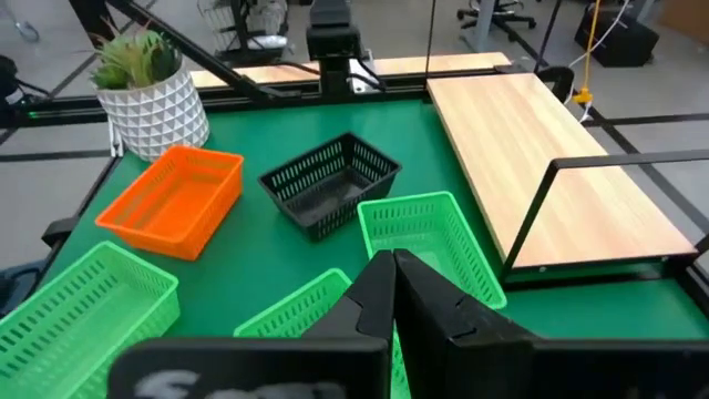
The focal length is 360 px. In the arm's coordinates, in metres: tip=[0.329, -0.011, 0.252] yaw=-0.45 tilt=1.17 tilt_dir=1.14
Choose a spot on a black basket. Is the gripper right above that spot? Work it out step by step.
Black basket: pixel (340, 175)
Going straight down, the gripper lands: below the image
Offset right in the image ≈ -0.048 m
Offset up in the image ≈ 0.343 m
Image right, in the arm's axes = (cos(yaw), sin(yaw)) = (cos(-0.45), sin(-0.45)) = (0.900, -0.435)
Image up, in the arm's axes = (-sin(yaw), cos(yaw)) = (0.435, 0.900)
Move = offset right × image right + offset up × image up = -0.048 × (0.900, -0.435) + 0.343 × (0.435, 0.900) = (0.106, 0.330) m
Goal = tip + move = (0.329, -0.011) + (0.106, 0.330) = (0.435, 0.319) m
Length of the move = √(0.106² + 0.330²) = 0.347 m
Lined up (within 0.02 m)? 0.347 ≥ 0.02, so no
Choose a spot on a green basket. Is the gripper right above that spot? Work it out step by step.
Green basket: pixel (106, 306)
Going straight down, the gripper lands: below the image
Offset right in the image ≈ -0.292 m
Offset up in the image ≈ 0.135 m
Image right, in the arm's axes = (cos(yaw), sin(yaw)) = (cos(-0.45), sin(-0.45)) = (0.900, -0.435)
Image up, in the arm's axes = (-sin(yaw), cos(yaw)) = (0.435, 0.900)
Move = offset right × image right + offset up × image up = -0.292 × (0.900, -0.435) + 0.135 × (0.435, 0.900) = (-0.204, 0.249) m
Goal = tip + move = (0.329, -0.011) + (-0.204, 0.249) = (0.125, 0.238) m
Length of the move = √((-0.204)² + 0.249²) = 0.322 m
Lined up (within 0.02 m)? 0.322 ≥ 0.02, so no
